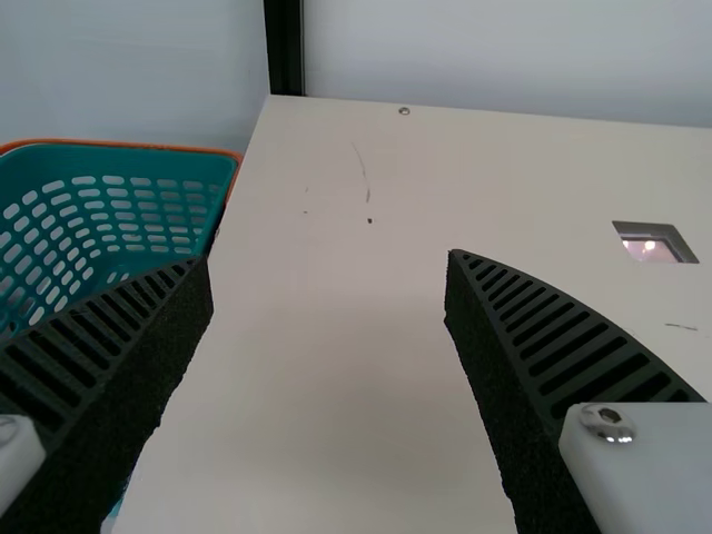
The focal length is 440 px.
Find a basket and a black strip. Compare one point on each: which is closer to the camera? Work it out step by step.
Basket: pixel (95, 214), depth ≈ 56.9 cm
Black strip: pixel (280, 56), depth ≈ 50.5 cm
Compare the depths: 50.5 < 56.9
Closer to the camera: black strip
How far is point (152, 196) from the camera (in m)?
0.564
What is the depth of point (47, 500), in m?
0.066
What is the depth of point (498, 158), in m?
0.466
